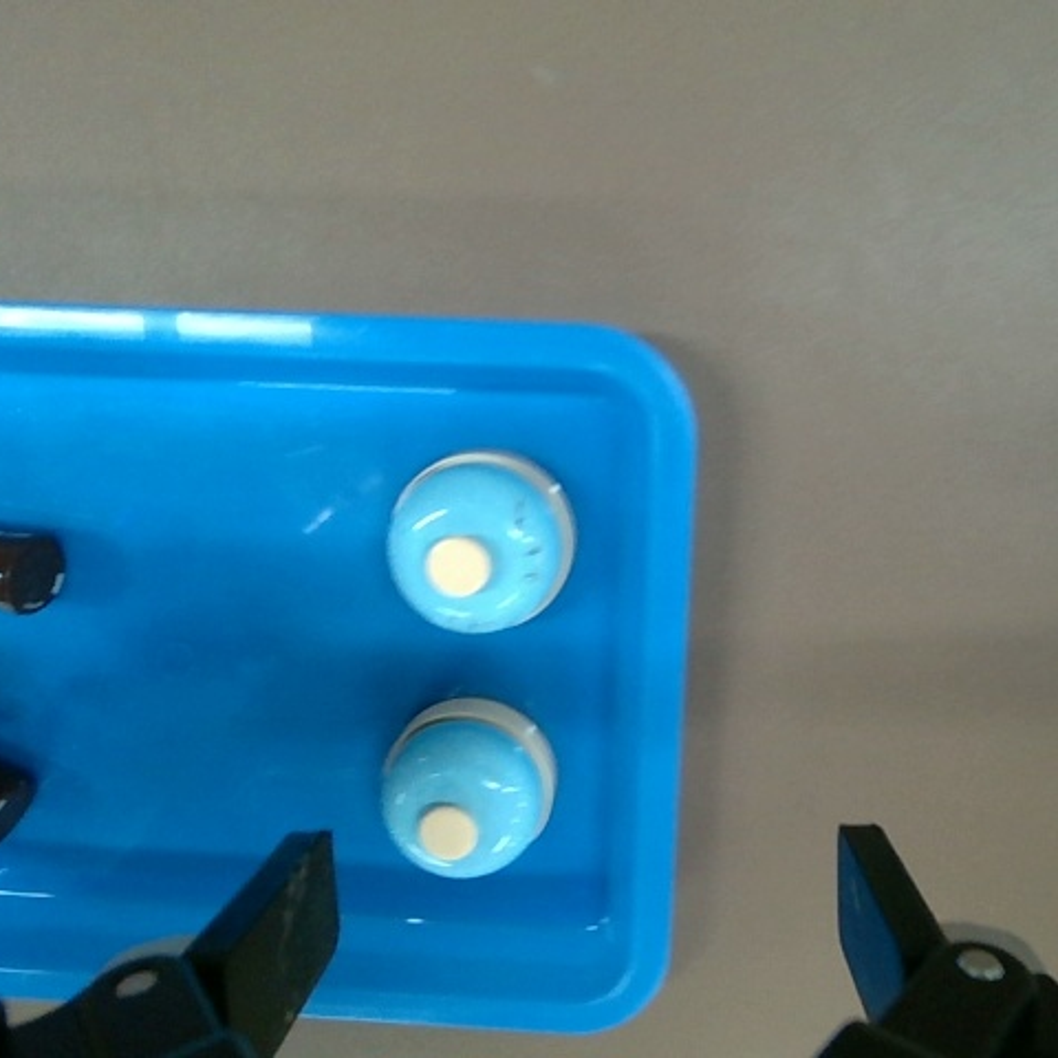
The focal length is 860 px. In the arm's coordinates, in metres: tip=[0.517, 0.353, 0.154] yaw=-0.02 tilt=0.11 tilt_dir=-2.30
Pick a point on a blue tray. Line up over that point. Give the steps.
Blue tray: at (208, 699)
Going straight down, the gripper lands at: (634, 630)
Offset right in the picture: about -0.168 m
Offset up in the picture: about -0.035 m
Picture right, in the arm's axes = (cos(yaw), sin(yaw)) = (cos(-0.02), sin(-0.02)) = (1.000, -0.020)
Picture up, in the arm's axes = (-sin(yaw), cos(yaw)) = (0.020, 1.000)
Move = offset right * picture right + offset up * picture up = -0.168 * (1.000, -0.020) + (-0.035) * (0.020, 1.000) = (-0.169, -0.032) m
Target = tip + move = (0.517, 0.353) + (-0.169, -0.032) = (0.348, 0.321) m
Distance to move = sqrt((-0.169)^2 + (-0.032)^2) = 0.172 m
Lined up before moving (within 0.02 m)? 0.172 >= 0.02, so no
